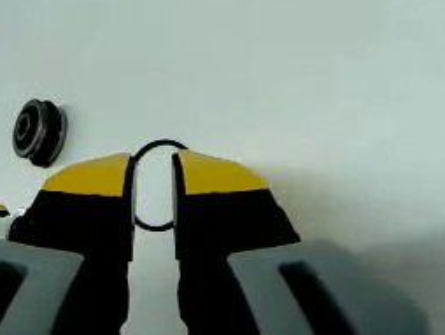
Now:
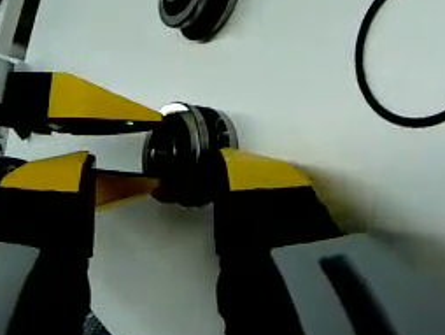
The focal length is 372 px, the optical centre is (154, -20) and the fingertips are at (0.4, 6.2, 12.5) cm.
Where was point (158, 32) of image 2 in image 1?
[12, 157]
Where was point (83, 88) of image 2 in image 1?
out of view
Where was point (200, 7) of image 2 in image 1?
[38, 146]
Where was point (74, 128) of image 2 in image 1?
out of view
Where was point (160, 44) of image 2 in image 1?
[13, 166]
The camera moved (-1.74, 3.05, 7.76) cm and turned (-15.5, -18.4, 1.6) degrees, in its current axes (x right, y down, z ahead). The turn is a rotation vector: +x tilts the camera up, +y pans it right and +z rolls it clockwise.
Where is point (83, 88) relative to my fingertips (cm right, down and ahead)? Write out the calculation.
Same point in image 1: out of view, so can't triangulate
Estimated depth ≈ 14.3 cm
Right of the camera ≈ -2.9 cm
Down from the camera ≈ 4.3 cm
From the fingertips = (right, down, depth) - fingertips = (-2.9, 4.3, 14.3) - (0.4, 6.2, 12.5) = (-3.3, -1.9, 1.8) cm
Is that point where the fingertips would close? no
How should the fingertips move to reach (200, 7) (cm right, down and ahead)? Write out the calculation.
Same point in image 1: (38, 146)
Lens distortion: too large to triangulate
Estimated depth ≈ 15.6 cm
Right of the camera = (x - centre x) * depth / focal length = (200 - 154) * 15.6 / 372 = 1.9 cm
Down from the camera = (y - centre y) * depth / focal length = (7 - (-20)) * 15.6 / 372 = 1.1 cm
From the fingertips = (right, down, depth) - fingertips = (1.9, 1.1, 15.6) - (0.4, 6.2, 12.5) = (1.5, -5.1, 3.1) cm
Is that point where the fingertips would close? no
